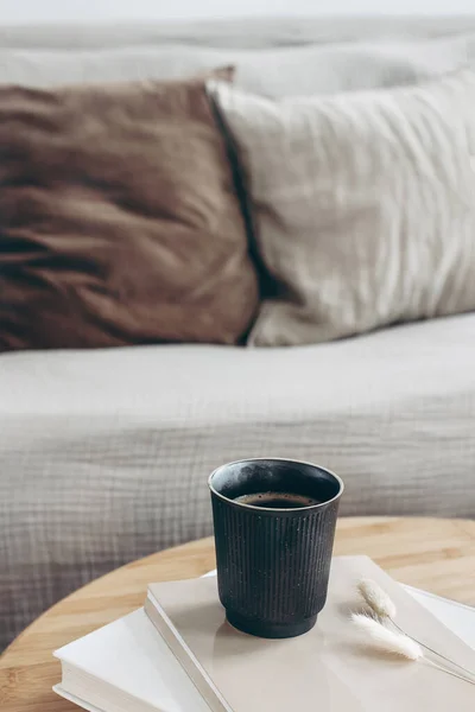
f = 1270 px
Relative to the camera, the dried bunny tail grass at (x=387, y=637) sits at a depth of 730 mm.
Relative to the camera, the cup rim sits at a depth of 744 mm.
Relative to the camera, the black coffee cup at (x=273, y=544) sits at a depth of 736 mm.
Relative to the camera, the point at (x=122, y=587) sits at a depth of 871 mm.
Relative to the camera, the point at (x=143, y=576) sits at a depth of 886 mm.
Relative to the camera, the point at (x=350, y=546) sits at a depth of 937 mm.
